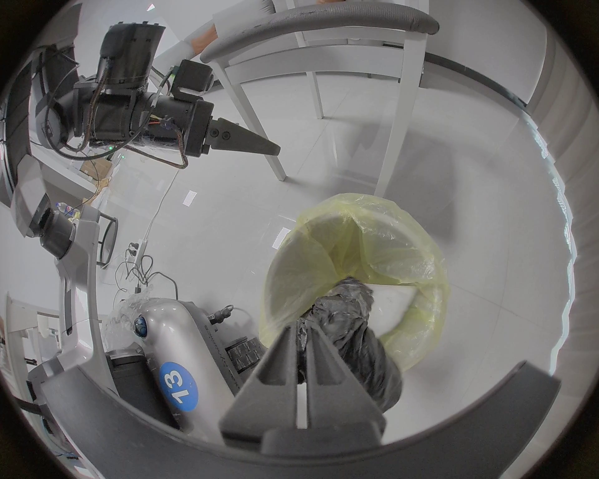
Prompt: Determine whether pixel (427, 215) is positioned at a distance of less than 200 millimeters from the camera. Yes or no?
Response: no

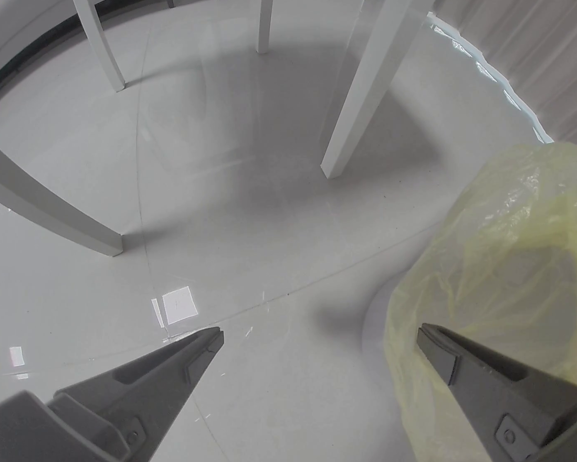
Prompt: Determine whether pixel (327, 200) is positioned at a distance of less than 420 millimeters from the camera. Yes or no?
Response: yes

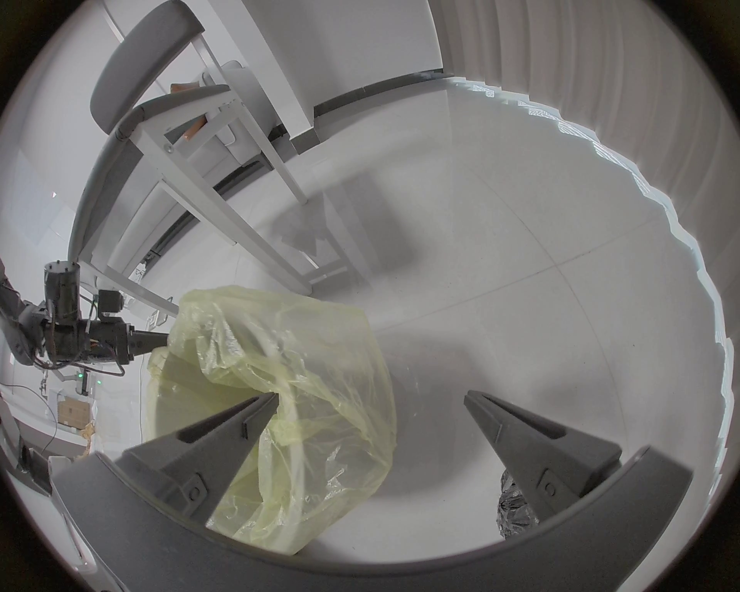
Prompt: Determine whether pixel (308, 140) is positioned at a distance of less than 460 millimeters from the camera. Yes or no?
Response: no

